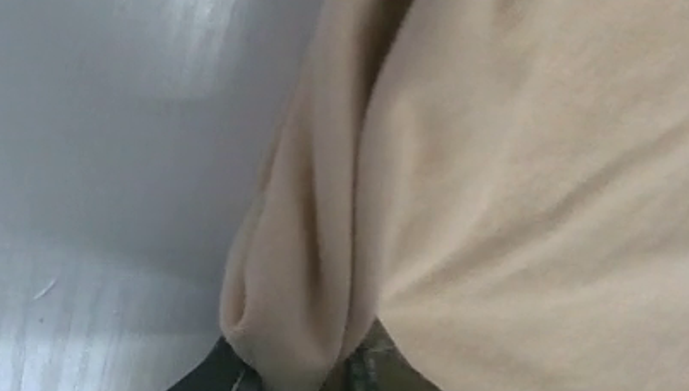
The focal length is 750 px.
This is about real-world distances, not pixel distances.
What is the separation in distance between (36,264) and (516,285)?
0.312 ft

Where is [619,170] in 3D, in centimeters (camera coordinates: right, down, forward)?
(5.7, -0.5, 15.9)

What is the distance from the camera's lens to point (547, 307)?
0.553ft

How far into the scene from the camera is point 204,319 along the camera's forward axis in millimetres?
145

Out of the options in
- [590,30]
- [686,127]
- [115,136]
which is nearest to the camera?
[115,136]

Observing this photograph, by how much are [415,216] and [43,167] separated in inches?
2.51

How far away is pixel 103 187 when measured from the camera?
0.125 metres

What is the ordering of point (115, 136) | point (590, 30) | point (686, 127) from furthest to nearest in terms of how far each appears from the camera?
point (686, 127), point (590, 30), point (115, 136)

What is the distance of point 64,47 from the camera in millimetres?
113

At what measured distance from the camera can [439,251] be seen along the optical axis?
0.143m

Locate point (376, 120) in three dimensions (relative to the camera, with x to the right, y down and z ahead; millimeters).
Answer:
(5, -12, 124)

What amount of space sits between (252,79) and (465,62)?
0.118 feet

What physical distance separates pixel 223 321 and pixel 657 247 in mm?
106

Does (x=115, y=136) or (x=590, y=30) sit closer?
(x=115, y=136)

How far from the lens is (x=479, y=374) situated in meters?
0.169

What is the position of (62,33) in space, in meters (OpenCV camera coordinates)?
(-0.042, -0.024, 0.112)

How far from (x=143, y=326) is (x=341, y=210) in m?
0.047

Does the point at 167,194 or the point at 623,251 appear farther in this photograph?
the point at 623,251

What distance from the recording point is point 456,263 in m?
0.148

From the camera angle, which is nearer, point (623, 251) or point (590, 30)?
point (590, 30)

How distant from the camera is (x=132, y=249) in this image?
13.2 cm

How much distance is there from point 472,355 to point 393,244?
4.7 cm

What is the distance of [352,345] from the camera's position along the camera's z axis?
0.396ft
